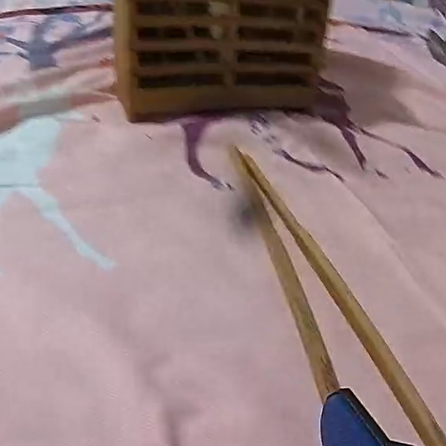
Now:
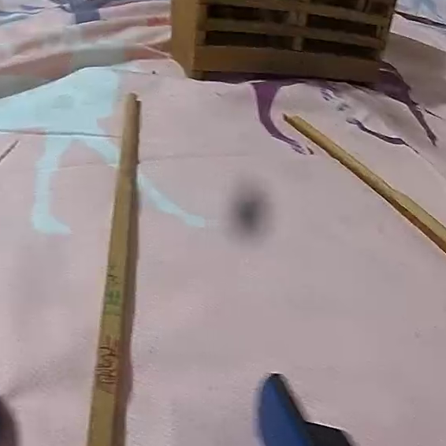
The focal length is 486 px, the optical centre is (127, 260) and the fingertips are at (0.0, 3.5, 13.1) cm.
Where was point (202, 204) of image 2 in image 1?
[116, 247]
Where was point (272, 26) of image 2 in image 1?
[203, 65]
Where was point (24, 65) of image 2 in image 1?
out of view
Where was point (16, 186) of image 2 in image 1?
out of view
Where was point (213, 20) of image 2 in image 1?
[145, 66]
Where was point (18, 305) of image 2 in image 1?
out of view
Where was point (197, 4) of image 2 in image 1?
[129, 52]
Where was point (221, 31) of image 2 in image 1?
[153, 75]
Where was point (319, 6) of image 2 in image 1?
[249, 42]
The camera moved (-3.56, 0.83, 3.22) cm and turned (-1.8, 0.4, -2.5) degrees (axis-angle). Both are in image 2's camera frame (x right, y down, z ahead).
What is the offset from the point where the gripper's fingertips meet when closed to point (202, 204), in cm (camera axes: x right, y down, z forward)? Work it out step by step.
Match in image 1: (116, 247)
Lens distortion: small
Corrected for the turn = (116, 247) rotated by (1.8, -0.4, 2.5) degrees = (114, 231)
Parallax in x = 114 - 202 = -88 px
Pixels from centre = 114 - 127 = -13 px
Depth = (focal length * move right - pixels from centre * move ahead) / parallax = (486 * (-3.56) - (-13) * 3.22) / (-88) = (-1730.16 - (-41.86)) / (-88) = -1688.3 / (-88) = 19.2 cm
Right of the camera = (x - centre x) * depth / focal length = (202 - 127) * 19.2 / 486 = 3.0 cm
Down from the camera = (y - centre y) * depth / focal length = (204 - 260) * 19.2 / 486 = -2.2 cm
From the fingertips = (right, down, depth) - fingertips = (3.0, -2.2, 19.2) - (0.0, 3.5, 13.1) = (3.0, -5.7, 6.1) cm
Would closing now pinch that exact spot? no
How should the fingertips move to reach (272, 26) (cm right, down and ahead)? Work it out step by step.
Match in image 1: (203, 65)
Lens distortion: too large to triangulate
Depth: about 26.3 cm
Right of the camera: about 8.8 cm
Down from the camera: about -14.3 cm
From the fingertips = (right, down, depth) - fingertips = (8.8, -14.3, 26.3) - (0.0, 3.5, 13.1) = (8.8, -17.8, 13.2) cm
Would closing now pinch that exact spot? no
